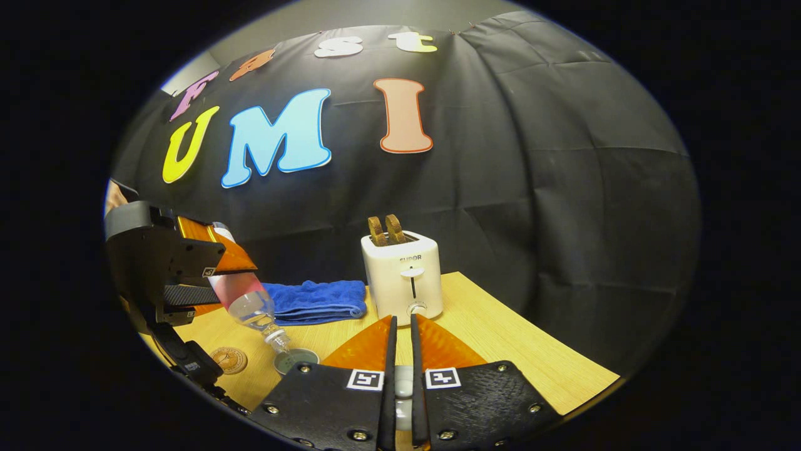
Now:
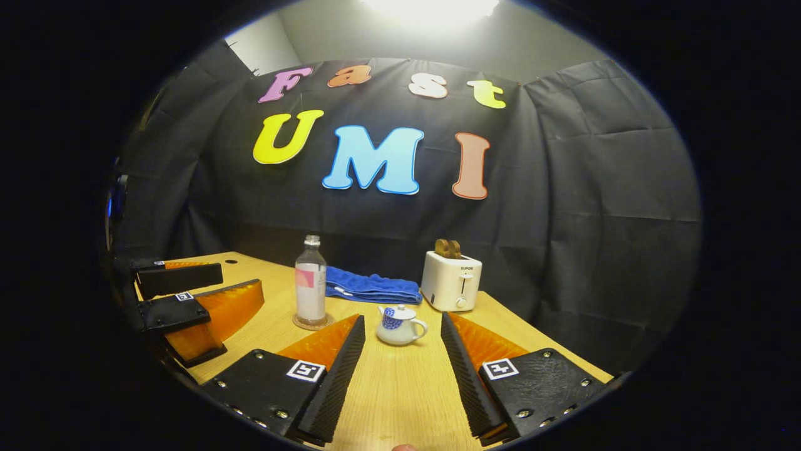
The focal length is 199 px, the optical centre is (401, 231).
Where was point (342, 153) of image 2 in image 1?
[237, 142]
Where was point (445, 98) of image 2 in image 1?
[360, 52]
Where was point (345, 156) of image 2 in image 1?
[241, 145]
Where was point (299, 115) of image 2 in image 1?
[198, 119]
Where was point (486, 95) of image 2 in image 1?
[412, 43]
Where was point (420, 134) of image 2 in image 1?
[326, 92]
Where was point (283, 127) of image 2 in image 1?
[184, 137]
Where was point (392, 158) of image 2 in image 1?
[292, 128]
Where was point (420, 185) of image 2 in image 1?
[332, 150]
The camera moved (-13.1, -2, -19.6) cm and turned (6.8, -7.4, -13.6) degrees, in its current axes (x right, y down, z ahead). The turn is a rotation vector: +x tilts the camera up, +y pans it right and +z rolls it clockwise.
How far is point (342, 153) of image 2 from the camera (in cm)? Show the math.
Same point in image 1: (237, 142)
Lens distortion: too large to triangulate
Estimated depth ~ 68.2 cm
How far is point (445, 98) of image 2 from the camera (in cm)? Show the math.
Same point in image 1: (360, 52)
Lens distortion: too large to triangulate
Estimated depth ~ 75.2 cm
